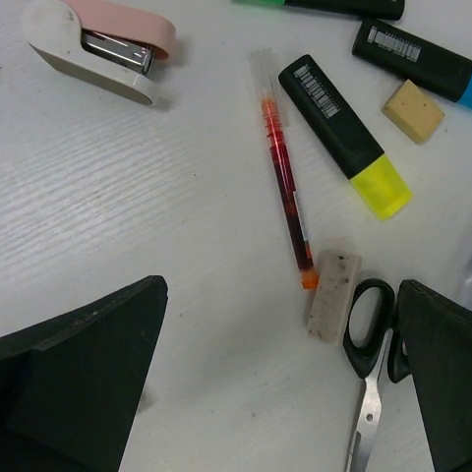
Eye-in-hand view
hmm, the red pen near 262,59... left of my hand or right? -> left
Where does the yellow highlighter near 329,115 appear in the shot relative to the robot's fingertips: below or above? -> Above
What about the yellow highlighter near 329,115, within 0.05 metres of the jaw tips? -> No
